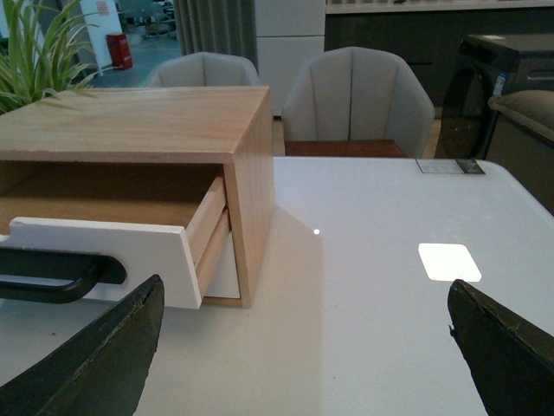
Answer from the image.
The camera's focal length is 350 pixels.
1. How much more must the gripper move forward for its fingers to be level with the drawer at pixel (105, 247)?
0.135 metres
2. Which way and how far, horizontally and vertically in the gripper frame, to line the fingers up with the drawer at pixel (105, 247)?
Left by 0.139 metres and down by 0.083 metres
